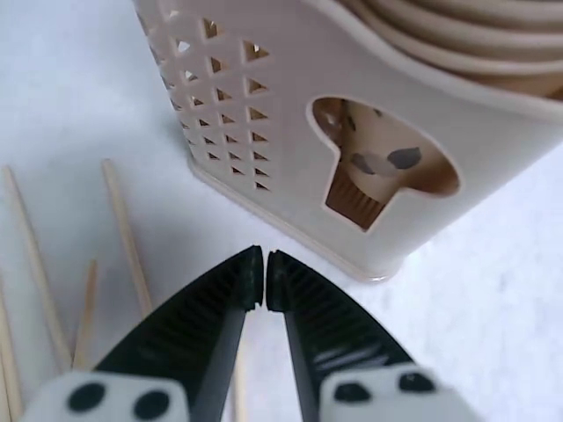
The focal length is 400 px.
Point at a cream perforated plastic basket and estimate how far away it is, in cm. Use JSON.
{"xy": [247, 65], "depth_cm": 12.6}
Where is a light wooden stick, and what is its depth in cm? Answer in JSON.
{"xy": [120, 208], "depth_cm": 23.8}
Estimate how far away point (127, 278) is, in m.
0.222
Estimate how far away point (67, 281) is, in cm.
22.1
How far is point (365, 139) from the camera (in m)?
0.133
